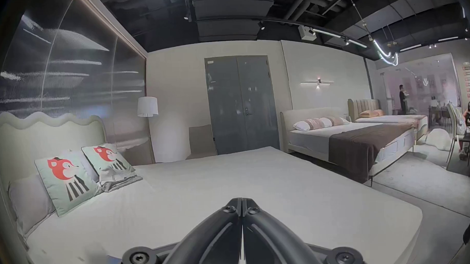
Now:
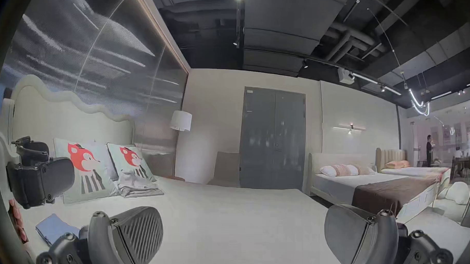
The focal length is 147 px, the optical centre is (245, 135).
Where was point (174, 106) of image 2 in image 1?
[138, 94]
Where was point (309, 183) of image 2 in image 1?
[286, 140]
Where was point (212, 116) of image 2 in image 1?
[177, 94]
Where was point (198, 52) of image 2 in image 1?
[152, 35]
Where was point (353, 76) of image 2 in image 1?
[314, 32]
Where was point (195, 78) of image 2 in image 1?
[154, 61]
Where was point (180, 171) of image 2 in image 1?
[157, 155]
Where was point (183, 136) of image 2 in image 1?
[153, 122]
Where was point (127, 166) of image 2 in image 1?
[104, 163]
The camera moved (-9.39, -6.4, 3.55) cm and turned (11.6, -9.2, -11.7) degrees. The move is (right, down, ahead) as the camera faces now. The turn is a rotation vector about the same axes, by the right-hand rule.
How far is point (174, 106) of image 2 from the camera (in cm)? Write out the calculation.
In image 1: (138, 94)
Lens distortion: too large to triangulate
Depth ≈ 272.1 cm
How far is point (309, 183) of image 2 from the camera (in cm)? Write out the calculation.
In image 1: (286, 140)
Lens distortion: too large to triangulate
Depth ≈ 285.1 cm
